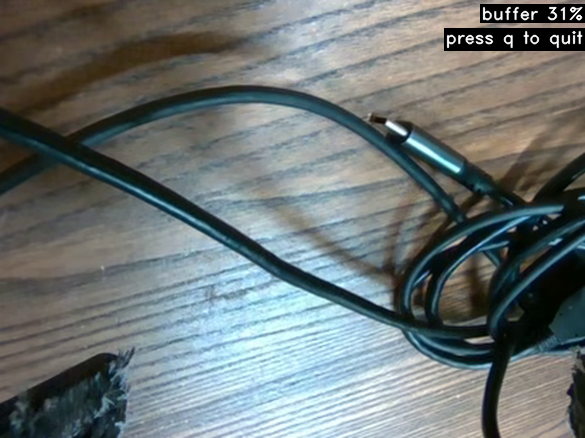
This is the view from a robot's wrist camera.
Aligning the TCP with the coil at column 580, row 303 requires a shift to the right.
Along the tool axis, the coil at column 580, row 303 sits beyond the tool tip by 6.0 centimeters.
